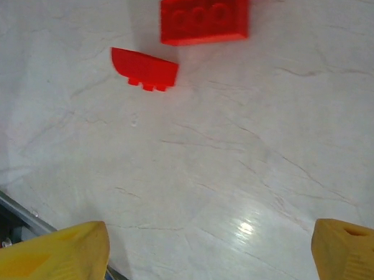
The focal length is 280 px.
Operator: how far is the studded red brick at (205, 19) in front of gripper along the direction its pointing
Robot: 5.5 inches.
